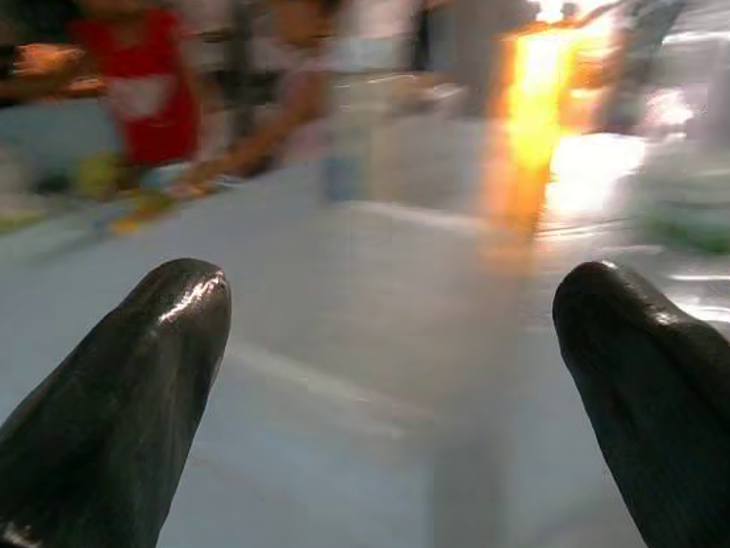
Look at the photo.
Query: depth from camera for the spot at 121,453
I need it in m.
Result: About 0.061 m.
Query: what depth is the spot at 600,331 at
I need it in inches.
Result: Roughly 3.4 in from the viewpoint.
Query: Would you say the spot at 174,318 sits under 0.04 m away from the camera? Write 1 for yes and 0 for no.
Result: 0
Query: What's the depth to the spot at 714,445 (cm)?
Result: Close to 6.4 cm.
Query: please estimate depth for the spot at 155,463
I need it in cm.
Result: I'd say 7.0 cm.
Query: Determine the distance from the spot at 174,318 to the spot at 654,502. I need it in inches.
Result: They're about 2.9 in apart.
